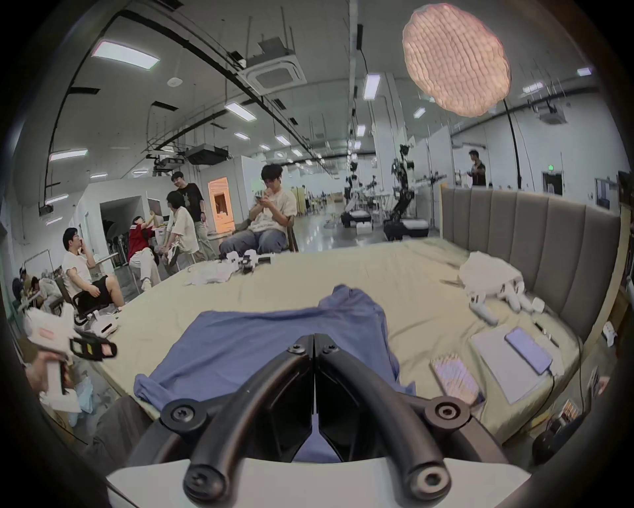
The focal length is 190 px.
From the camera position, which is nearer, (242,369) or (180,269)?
(242,369)

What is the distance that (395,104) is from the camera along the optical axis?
4.57m

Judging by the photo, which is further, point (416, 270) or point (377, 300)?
point (416, 270)

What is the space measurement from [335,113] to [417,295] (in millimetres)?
8307

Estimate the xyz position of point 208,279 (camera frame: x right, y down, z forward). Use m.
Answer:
(-0.599, 0.141, 0.922)

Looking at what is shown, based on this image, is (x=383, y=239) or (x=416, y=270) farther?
(x=383, y=239)

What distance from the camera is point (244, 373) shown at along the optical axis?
0.36m

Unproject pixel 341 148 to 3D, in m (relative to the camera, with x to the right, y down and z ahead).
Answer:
(1.062, -4.599, 7.345)

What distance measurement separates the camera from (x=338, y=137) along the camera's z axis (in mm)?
7121

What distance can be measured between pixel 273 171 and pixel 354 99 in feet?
20.59

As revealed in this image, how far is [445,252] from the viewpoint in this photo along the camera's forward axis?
859 millimetres

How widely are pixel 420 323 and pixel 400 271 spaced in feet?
1.14

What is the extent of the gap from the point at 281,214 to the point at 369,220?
270.9cm

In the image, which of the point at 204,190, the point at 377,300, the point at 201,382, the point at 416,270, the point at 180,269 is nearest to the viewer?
the point at 201,382

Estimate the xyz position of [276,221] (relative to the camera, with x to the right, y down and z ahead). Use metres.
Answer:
(-0.392, -0.321, 1.778)

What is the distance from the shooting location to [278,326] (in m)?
0.53

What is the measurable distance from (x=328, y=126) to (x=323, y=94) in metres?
1.64

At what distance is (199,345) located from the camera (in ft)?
1.46

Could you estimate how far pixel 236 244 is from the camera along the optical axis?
1.47 metres

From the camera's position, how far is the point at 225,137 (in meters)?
6.32

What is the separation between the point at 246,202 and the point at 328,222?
3.73m

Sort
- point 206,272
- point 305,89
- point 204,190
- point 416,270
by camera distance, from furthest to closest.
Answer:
point 204,190 > point 305,89 > point 206,272 > point 416,270

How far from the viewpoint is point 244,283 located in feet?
2.85
